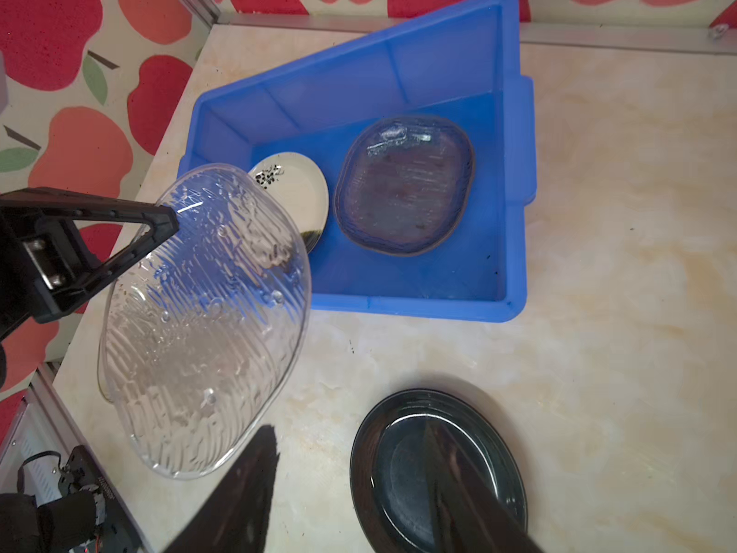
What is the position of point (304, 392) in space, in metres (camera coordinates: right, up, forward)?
(-0.075, -0.125, 0.359)

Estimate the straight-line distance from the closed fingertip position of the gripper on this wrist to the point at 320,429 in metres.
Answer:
0.276

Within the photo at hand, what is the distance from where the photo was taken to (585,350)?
273 mm

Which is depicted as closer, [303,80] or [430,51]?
[430,51]

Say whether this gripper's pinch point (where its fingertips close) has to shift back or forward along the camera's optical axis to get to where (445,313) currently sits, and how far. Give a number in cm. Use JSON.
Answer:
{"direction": "forward", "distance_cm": 12.7}

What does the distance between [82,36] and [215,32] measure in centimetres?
20.8

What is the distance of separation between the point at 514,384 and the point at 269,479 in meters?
0.256

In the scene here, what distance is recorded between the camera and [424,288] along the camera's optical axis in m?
0.322

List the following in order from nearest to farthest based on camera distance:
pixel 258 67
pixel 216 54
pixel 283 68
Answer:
1. pixel 283 68
2. pixel 258 67
3. pixel 216 54

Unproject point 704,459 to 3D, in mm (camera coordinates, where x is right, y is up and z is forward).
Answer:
(235, -120, 238)

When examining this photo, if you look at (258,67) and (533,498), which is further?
(258,67)

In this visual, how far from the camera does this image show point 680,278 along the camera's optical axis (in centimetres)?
25.9

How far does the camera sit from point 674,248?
0.262 meters

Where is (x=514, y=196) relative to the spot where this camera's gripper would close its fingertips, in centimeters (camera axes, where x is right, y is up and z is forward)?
(10.6, 9.8, 12.1)

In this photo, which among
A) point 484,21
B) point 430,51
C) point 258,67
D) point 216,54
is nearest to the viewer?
point 484,21

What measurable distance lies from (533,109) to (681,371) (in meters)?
0.214

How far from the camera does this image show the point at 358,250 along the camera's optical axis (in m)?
0.356

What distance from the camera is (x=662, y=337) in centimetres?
25.7

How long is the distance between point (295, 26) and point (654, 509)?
2.208ft

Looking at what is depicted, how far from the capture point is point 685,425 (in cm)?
24.5

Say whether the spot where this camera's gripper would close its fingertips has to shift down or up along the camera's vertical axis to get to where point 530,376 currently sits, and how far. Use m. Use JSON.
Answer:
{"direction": "down", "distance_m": 0.034}

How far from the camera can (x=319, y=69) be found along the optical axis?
311 millimetres

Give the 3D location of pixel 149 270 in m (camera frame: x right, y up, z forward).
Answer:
(-0.143, 0.004, 0.193)

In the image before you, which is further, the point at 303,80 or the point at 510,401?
the point at 303,80

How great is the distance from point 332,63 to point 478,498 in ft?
1.141

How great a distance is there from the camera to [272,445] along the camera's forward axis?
0.308ft

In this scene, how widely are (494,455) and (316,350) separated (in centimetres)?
19.8
